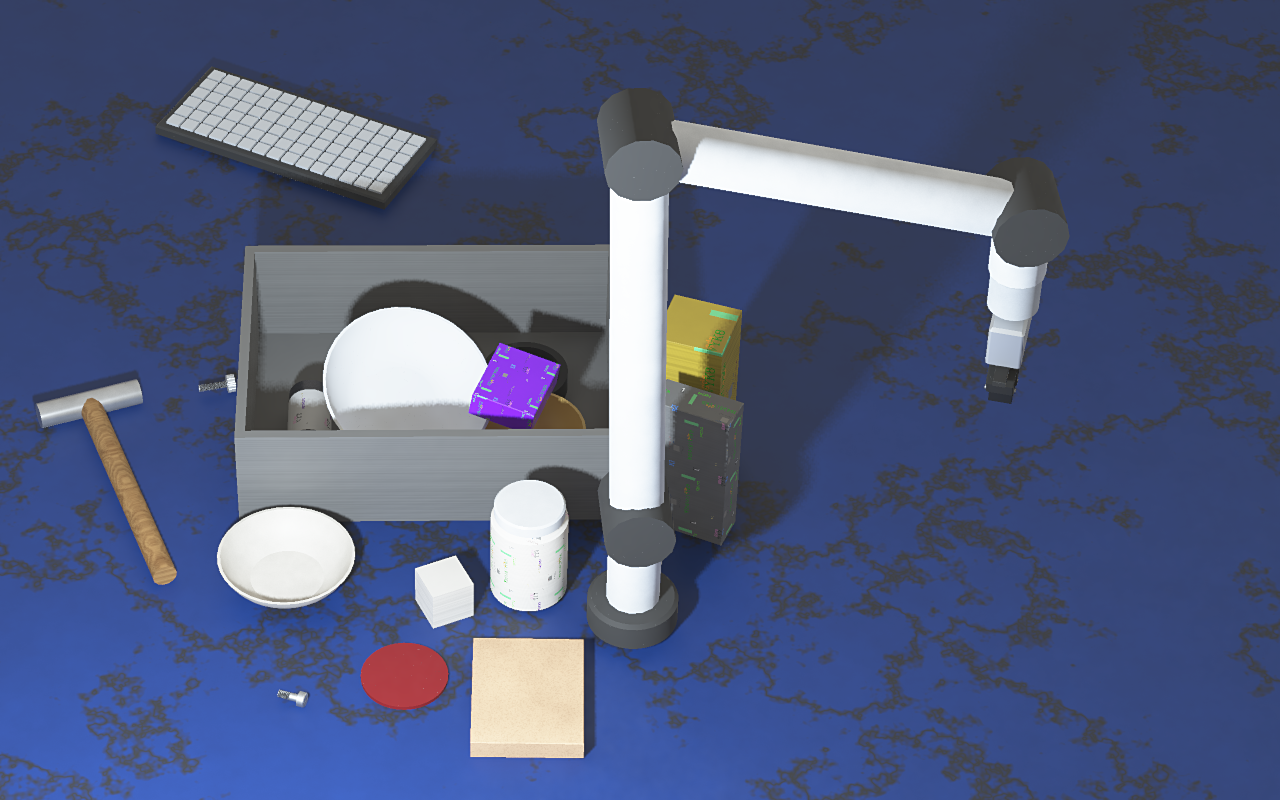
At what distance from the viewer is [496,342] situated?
3892 millimetres

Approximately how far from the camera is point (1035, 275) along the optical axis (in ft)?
10.839

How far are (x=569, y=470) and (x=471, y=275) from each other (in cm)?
30.6

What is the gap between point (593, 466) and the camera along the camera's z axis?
3647 mm

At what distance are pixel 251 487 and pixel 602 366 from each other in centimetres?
44.0

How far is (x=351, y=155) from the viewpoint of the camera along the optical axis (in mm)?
4100

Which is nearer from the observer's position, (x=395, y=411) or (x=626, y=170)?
(x=626, y=170)

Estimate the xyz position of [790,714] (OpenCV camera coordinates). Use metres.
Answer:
(0.148, 0.310, 3.508)

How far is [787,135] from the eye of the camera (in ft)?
13.718

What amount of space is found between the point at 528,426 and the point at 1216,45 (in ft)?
3.757

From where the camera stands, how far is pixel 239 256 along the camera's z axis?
3.988 meters

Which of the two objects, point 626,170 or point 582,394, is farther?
point 582,394

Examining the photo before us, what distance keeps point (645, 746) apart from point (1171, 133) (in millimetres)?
1166

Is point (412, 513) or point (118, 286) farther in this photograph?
point (118, 286)

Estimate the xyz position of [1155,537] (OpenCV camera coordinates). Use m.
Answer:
(0.537, 0.143, 3.708)

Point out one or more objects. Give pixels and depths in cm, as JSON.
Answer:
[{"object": "bolt", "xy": [221, 385], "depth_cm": 381.5}]

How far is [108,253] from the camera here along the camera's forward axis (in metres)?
3.984

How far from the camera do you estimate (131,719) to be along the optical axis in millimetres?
3474
